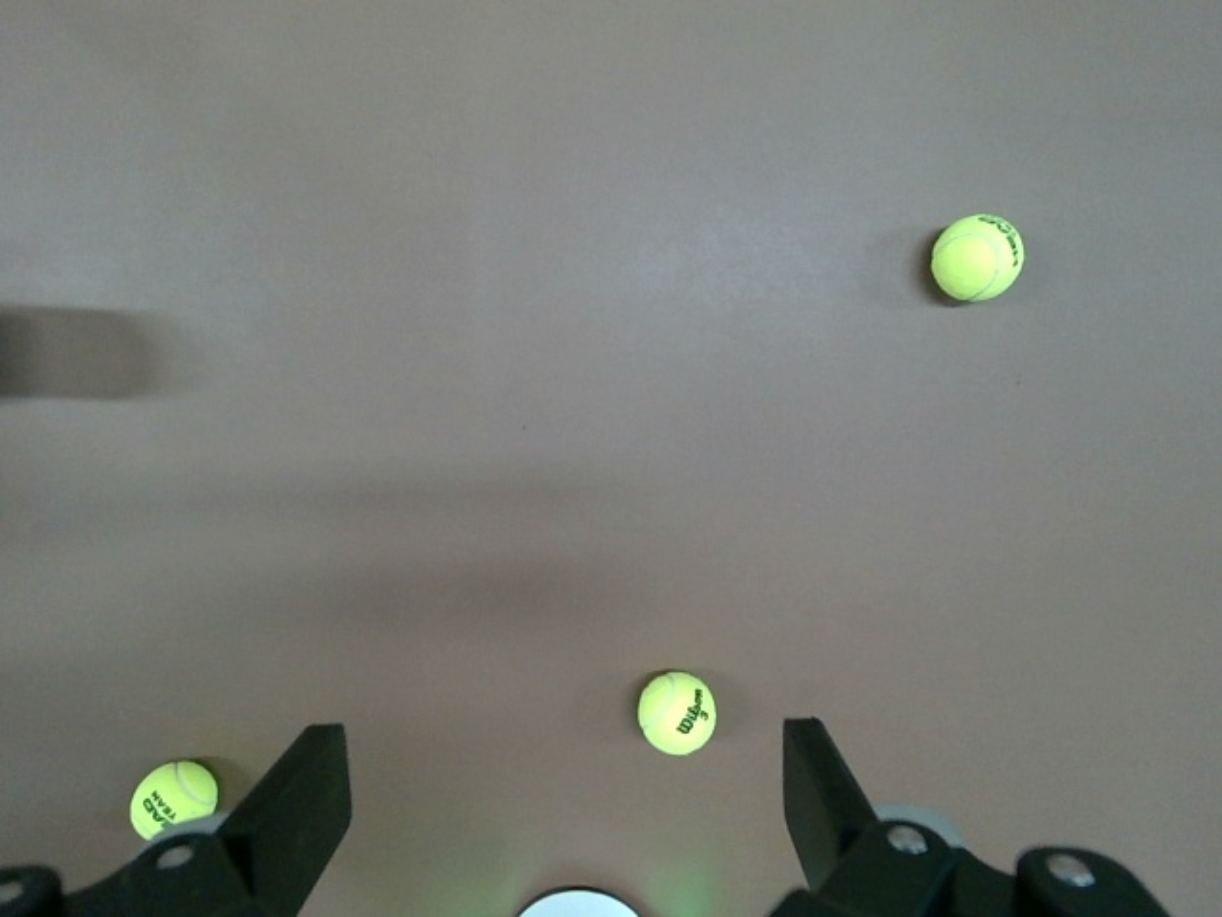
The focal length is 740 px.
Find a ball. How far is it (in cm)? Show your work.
Pixel: (978, 249)
Edges: (978, 214), (978, 300)
Span in the image = 300 - 214 = 86 px
Actual span ≈ 6.5 cm
Depth = focal length · actual span / span in the image = 740 · 6.5 / 86 = 55.9 cm
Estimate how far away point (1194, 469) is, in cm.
63.7
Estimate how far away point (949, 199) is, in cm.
60.6
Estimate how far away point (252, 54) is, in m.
0.596
